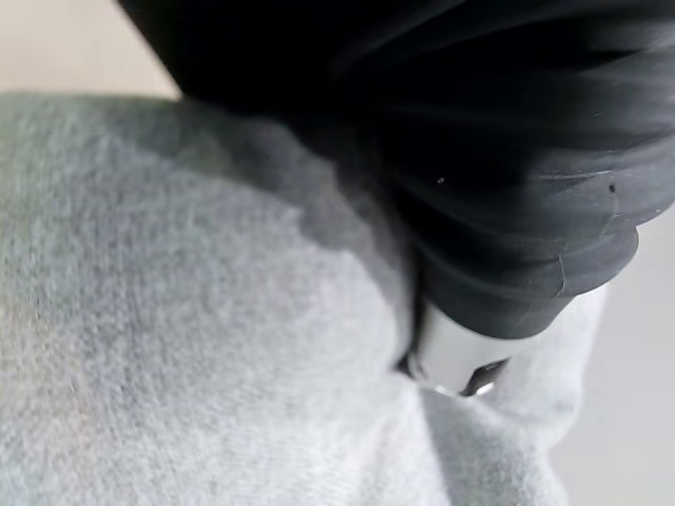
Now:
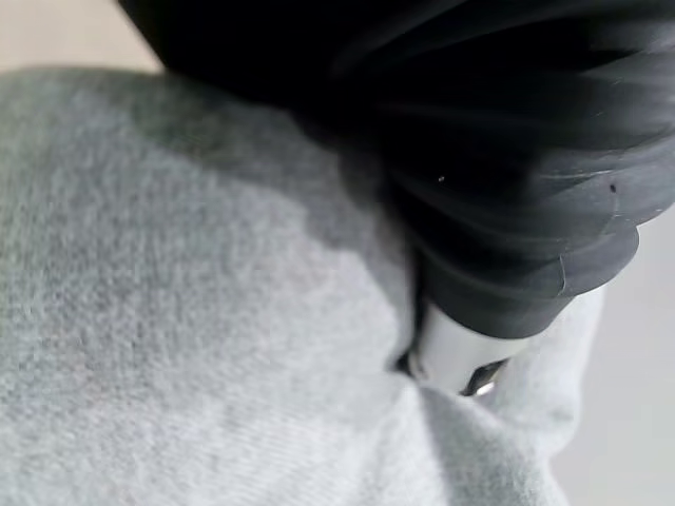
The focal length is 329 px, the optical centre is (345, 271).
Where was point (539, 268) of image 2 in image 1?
moved
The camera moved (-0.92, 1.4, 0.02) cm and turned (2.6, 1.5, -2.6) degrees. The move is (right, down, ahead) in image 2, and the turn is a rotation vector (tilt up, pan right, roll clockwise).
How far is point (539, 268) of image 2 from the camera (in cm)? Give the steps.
Match in image 1: it moved, so can't triangulate
Estimated depth ≈ 6.9 cm
